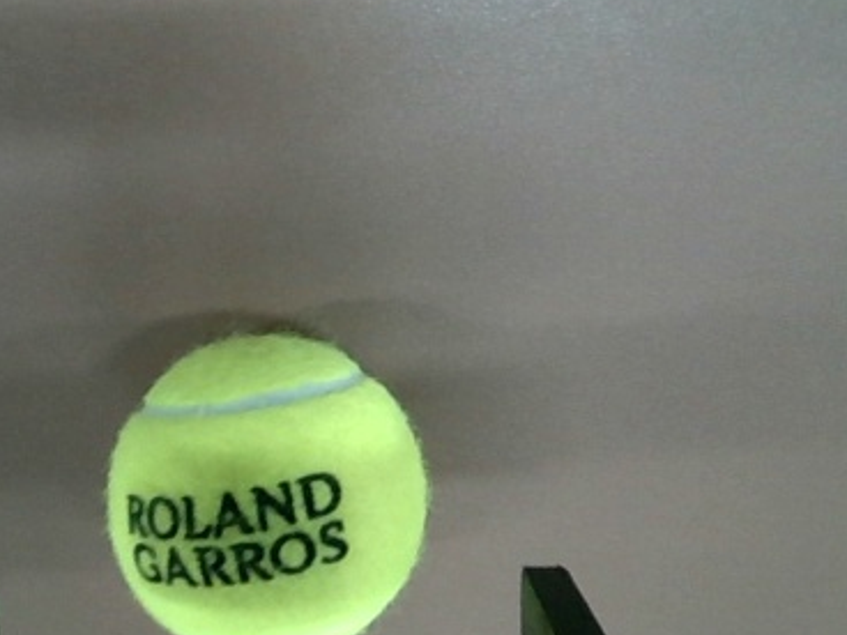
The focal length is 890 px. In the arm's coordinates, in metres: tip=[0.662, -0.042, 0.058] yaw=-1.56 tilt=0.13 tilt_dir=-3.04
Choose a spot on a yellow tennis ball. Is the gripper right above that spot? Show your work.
Yellow tennis ball: pixel (268, 493)
Spot straight below the gripper: (259, 583)
Error right in the picture ≈ 0.001 m
Error up in the picture ≈ 0.016 m
Picture right, in the arm's axes = (cos(yaw), sin(yaw)) = (cos(-1.56), sin(-1.56)) = (0.011, -1.000)
Picture up, in the arm's axes = (-sin(yaw), cos(yaw)) = (1.000, 0.011)
Move = error right × picture right + error up × picture up = 0.001 × (0.011, -1.000) + 0.016 × (1.000, 0.011) = (0.016, -0.001) m
Goal = tip + move = (0.662, -0.042) + (0.016, -0.001) = (0.678, -0.043) m
Length of the move = √(0.016² + (-0.001)²) = 0.016 m
Lined up (within 0.02 m)? 0.016 < 0.02, so yes
